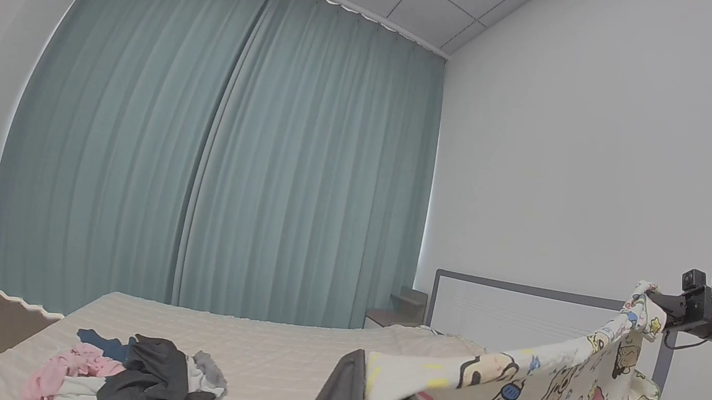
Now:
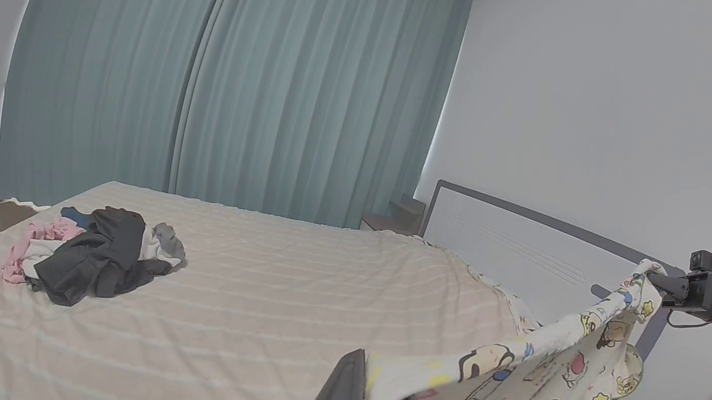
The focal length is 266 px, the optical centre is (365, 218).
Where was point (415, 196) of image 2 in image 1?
[415, 287]
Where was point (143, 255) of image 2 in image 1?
[189, 389]
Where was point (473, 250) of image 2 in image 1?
[484, 332]
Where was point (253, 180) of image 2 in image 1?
[258, 289]
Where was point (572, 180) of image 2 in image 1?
[564, 254]
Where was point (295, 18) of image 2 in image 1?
[291, 130]
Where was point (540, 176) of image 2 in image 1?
[534, 255]
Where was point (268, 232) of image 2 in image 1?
[290, 344]
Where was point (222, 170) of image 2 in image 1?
[226, 279]
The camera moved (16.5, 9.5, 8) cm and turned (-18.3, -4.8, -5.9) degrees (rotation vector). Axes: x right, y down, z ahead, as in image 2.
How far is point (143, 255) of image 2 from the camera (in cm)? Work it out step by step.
Same point in image 1: (189, 389)
Lens distortion: too large to triangulate
Estimated depth ≈ 58.3 cm
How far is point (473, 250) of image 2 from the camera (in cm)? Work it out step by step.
Same point in image 1: (484, 332)
Lens distortion: too large to triangulate
Estimated depth ≈ 138.9 cm
